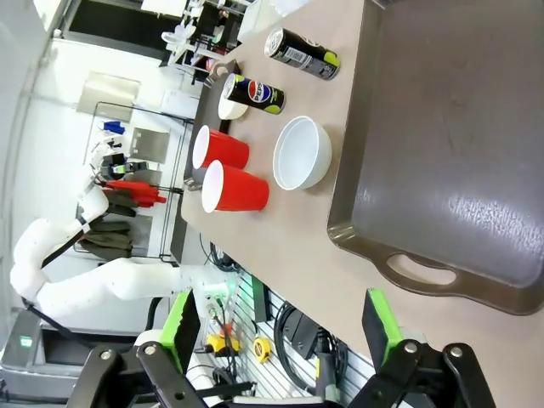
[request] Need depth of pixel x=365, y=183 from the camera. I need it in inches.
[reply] About 15.2 inches.
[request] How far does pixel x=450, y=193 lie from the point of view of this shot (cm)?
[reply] About 28.2 centimetres.
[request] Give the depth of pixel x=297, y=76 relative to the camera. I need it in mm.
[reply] About 559 millimetres.
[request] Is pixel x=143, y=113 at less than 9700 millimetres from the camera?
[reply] Yes.
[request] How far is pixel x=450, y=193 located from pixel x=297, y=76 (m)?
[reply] About 0.392 metres.
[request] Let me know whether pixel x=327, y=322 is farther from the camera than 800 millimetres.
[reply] No.
